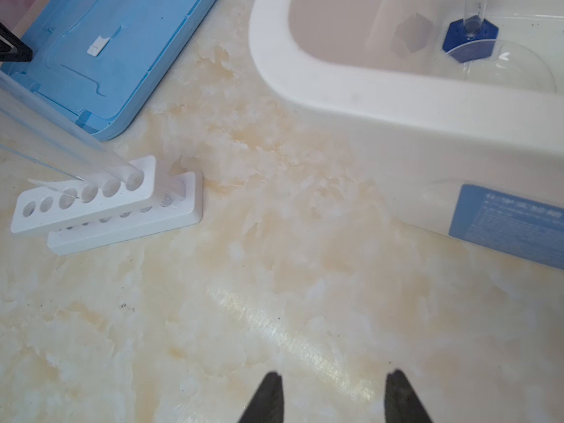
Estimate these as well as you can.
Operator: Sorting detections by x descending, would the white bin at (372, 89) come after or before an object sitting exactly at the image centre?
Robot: Before
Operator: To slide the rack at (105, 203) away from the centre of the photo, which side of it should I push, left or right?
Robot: Right
